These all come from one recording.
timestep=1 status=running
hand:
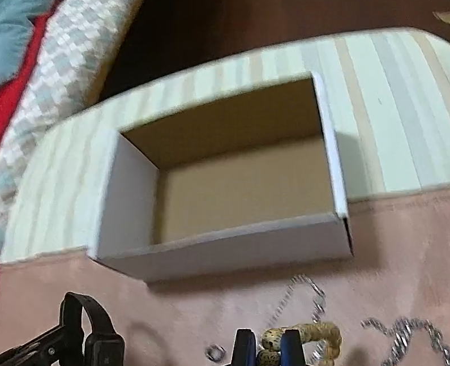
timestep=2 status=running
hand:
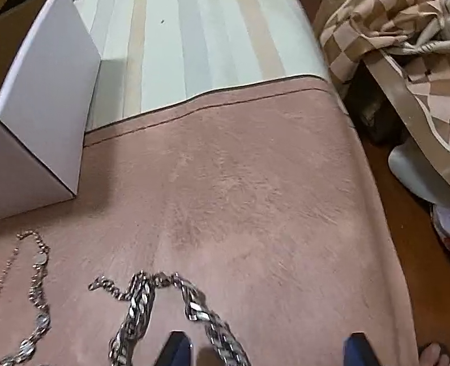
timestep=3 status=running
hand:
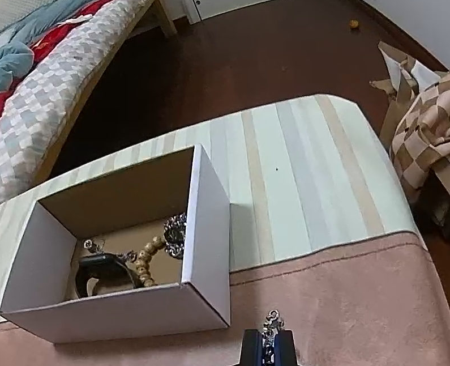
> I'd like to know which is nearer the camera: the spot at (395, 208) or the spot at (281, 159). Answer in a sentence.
Looking at the spot at (395, 208) and the spot at (281, 159), what sits nearer the lens is the spot at (395, 208).
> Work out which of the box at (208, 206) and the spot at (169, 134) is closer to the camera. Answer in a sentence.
Between the box at (208, 206) and the spot at (169, 134), the lens is nearest to the box at (208, 206).
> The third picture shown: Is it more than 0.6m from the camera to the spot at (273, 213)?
no
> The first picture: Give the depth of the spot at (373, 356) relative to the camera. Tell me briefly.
Measured from the camera, the spot at (373, 356) is 0.193m away.
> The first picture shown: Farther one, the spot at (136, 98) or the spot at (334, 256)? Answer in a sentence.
In terms of distance to the camera, between the spot at (136, 98) and the spot at (334, 256) the larger belongs to the spot at (136, 98).
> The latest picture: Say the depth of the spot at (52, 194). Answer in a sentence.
From where the picture was taken, the spot at (52, 194) is about 0.302m away.
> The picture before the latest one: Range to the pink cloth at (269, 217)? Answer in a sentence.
Relative to the camera, the pink cloth at (269, 217) sits at a depth of 0.152m.
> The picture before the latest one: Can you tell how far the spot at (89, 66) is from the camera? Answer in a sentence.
The range from the camera to the spot at (89, 66) is 0.212m.
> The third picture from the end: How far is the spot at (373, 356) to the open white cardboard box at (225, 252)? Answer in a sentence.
The 3D distance between the spot at (373, 356) and the open white cardboard box at (225, 252) comes to 0.122m.
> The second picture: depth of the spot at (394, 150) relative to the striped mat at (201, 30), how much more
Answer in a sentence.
From the viewpoint, the spot at (394, 150) is farther than the striped mat at (201, 30) by approximately 0.369m.
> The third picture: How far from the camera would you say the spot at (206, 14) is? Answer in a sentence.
From where the picture was taken, the spot at (206, 14) is about 2.181m away.
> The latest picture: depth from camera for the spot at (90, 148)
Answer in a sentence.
Looking through the camera, the spot at (90, 148) is about 1.437m away.
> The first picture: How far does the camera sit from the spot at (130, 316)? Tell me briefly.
Measured from the camera, the spot at (130, 316) is 0.284m away.
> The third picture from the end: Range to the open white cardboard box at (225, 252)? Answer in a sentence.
Along the camera's viewing axis, the open white cardboard box at (225, 252) is 0.231m out.
